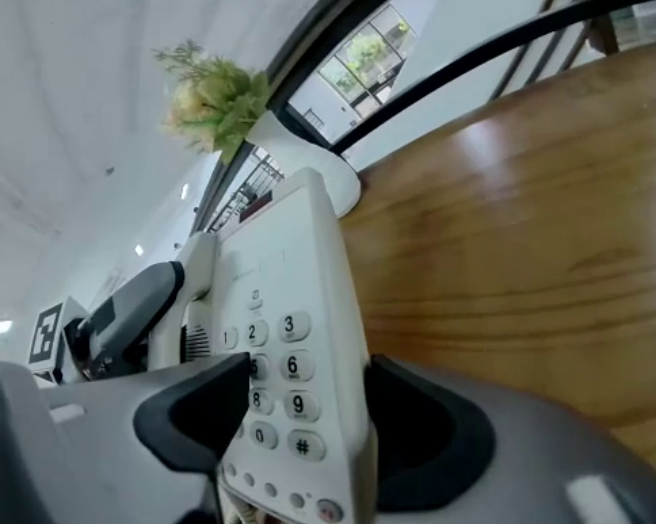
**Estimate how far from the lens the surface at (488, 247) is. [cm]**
16.8

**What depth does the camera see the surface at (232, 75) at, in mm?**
181

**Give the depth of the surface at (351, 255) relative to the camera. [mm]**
310

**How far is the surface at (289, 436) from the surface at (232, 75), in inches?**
13.4

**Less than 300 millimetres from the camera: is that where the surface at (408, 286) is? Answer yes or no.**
Yes

